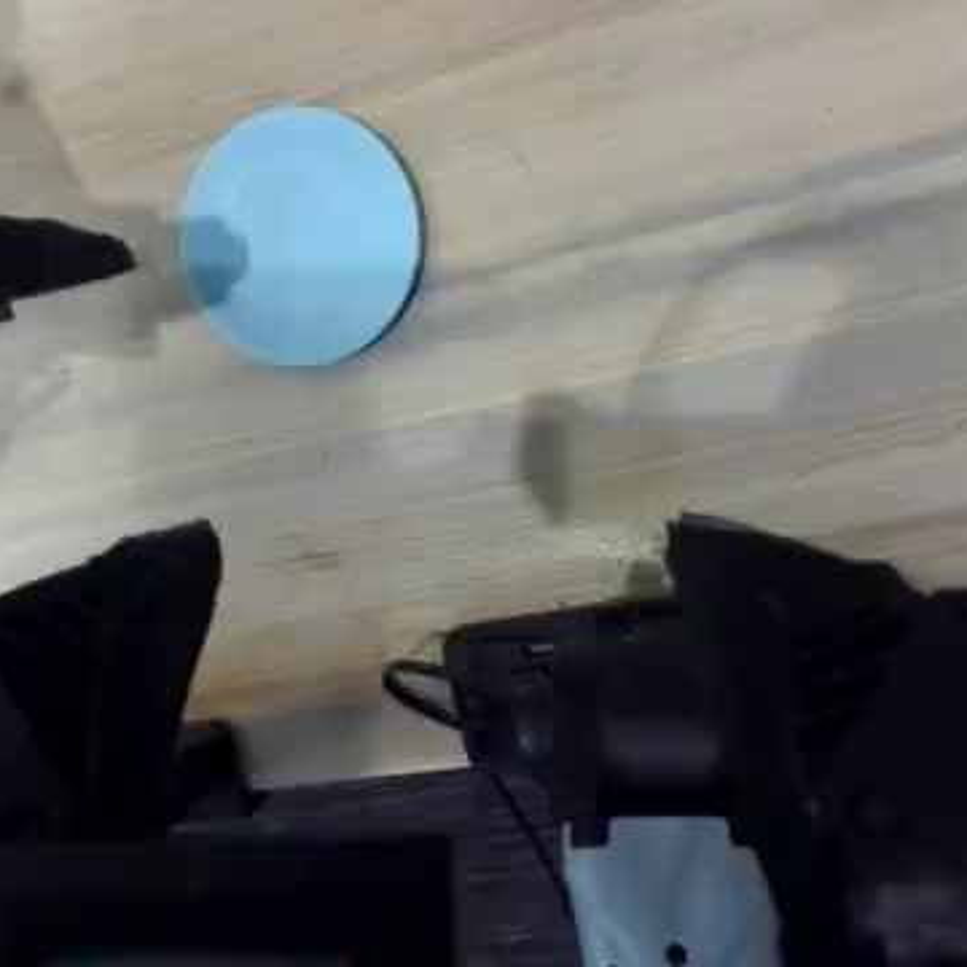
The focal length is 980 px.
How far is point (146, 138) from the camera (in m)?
0.460
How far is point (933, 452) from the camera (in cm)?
39.9
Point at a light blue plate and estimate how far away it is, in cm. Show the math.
Pixel: (302, 229)
Endpoints: (302, 108), (302, 363)
Apparent size = 363 − 108 = 255 px
True size ≈ 11.3 cm
Depth = focal length × true size ÷ apparent size = 980 × 11.3 ÷ 255 = 43.4 cm
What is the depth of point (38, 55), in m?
0.467
